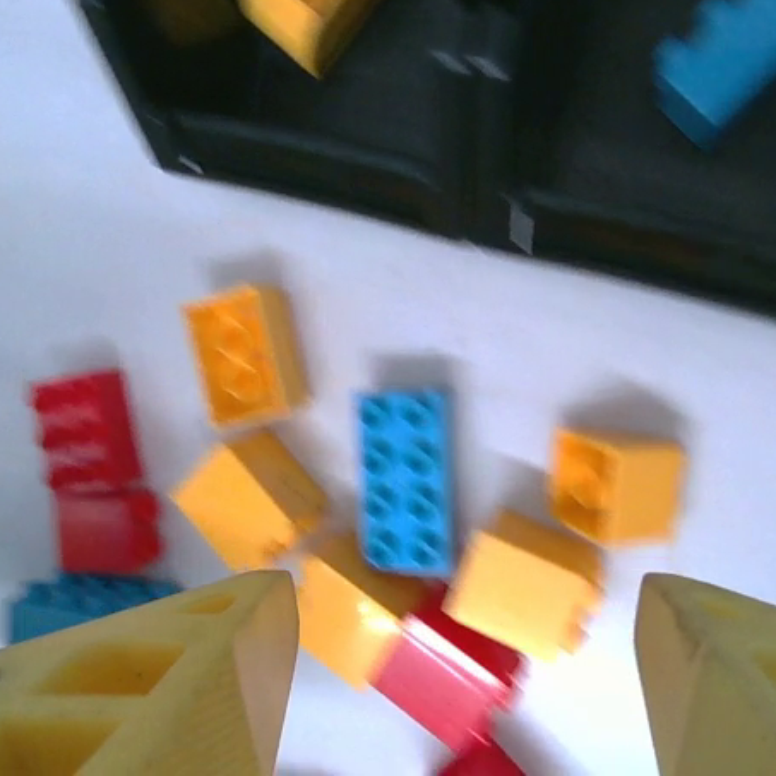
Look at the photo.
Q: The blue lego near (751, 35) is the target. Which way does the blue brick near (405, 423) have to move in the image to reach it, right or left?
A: right
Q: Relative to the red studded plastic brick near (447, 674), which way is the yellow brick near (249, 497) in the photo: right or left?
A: left
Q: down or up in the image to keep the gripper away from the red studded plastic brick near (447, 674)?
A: up
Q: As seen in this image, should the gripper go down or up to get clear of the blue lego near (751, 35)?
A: down
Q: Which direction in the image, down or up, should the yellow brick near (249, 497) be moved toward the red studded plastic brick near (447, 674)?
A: down
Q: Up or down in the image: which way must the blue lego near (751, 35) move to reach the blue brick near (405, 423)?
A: down
